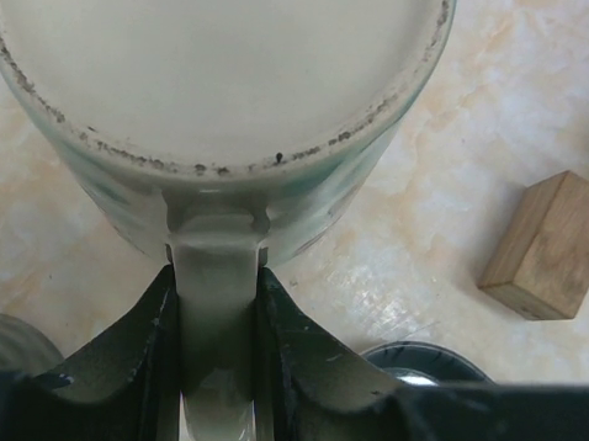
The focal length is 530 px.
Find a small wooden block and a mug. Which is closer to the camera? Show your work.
Small wooden block: pixel (552, 244), depth ≈ 22.6 cm
Mug: pixel (217, 40), depth ≈ 7.7 cm
Depths: 7.7 < 22.6
Closer: mug
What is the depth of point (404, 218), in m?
0.26
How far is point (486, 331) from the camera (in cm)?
24.6
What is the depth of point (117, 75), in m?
0.08
